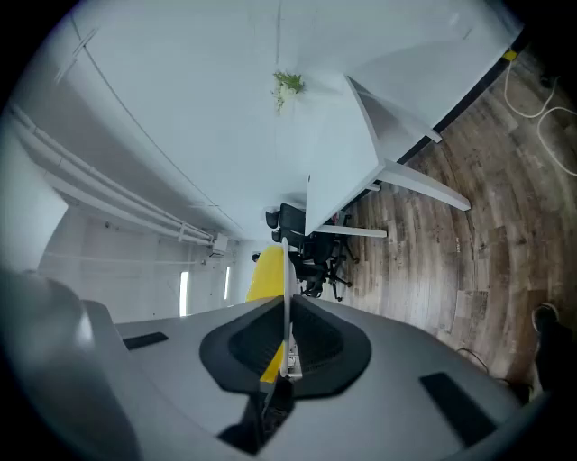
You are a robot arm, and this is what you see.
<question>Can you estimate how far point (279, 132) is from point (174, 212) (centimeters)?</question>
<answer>340.8 centimeters</answer>
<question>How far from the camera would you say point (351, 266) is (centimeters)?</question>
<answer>179.2 centimeters</answer>
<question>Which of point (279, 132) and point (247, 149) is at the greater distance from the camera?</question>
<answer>Point (247, 149)</answer>
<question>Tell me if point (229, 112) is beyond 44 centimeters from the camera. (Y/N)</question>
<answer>Y</answer>
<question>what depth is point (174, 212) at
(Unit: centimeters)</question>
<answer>276.9 centimeters</answer>
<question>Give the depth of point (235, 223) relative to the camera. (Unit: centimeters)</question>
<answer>344.5 centimeters</answer>
